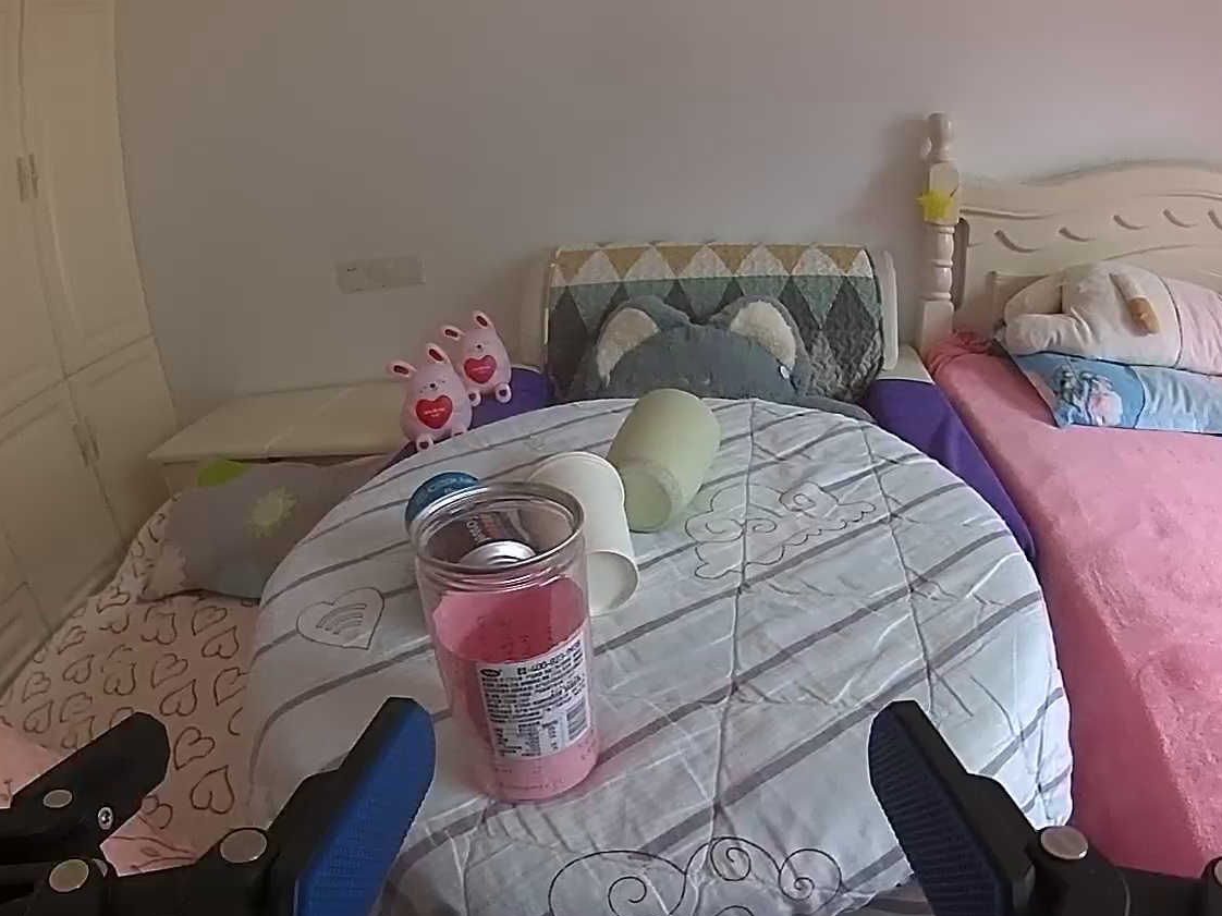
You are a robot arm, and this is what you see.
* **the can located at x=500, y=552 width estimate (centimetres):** 6.1
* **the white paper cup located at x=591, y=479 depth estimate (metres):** 0.423
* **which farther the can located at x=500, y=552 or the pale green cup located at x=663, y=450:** pale green cup
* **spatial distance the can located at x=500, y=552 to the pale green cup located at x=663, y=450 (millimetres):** 231
